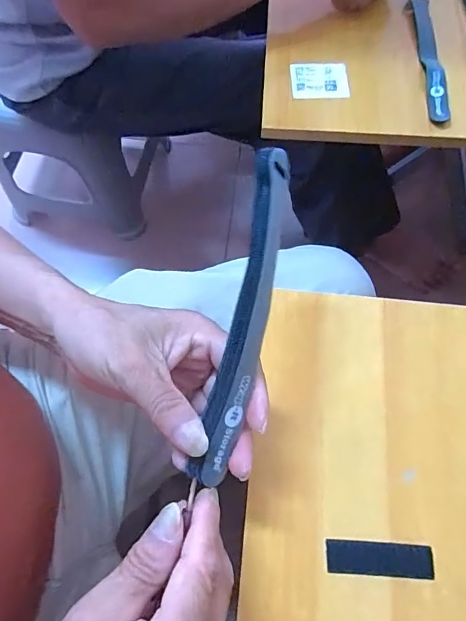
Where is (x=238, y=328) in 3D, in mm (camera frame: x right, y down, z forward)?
(3, 10, 241)

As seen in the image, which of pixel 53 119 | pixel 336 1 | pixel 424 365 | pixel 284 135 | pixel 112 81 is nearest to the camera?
pixel 424 365

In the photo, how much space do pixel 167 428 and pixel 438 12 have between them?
603mm

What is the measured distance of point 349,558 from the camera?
283 mm

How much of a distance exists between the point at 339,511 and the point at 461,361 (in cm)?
15.0

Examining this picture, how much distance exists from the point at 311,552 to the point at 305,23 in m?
0.551

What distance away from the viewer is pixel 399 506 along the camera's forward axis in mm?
294

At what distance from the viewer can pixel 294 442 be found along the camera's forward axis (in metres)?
0.307

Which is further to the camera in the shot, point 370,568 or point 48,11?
point 48,11

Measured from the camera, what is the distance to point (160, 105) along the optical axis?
55.6 cm

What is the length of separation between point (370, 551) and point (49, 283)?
0.278m

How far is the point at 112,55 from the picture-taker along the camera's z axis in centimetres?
50.3

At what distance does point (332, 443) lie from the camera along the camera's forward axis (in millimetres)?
309

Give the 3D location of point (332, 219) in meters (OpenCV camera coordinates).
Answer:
(0.188, -0.173, 0.788)

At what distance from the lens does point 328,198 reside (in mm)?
748

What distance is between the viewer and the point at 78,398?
1.232 ft

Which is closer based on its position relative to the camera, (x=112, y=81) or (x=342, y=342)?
(x=342, y=342)

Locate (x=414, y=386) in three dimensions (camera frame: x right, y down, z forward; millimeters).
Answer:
(141, 59, 327)

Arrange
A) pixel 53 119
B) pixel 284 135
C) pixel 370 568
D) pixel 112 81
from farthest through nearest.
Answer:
pixel 53 119, pixel 112 81, pixel 284 135, pixel 370 568

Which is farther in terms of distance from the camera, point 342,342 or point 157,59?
point 157,59

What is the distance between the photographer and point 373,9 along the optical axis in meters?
0.489

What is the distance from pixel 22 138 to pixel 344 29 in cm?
52.7

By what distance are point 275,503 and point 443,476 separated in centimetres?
12.3
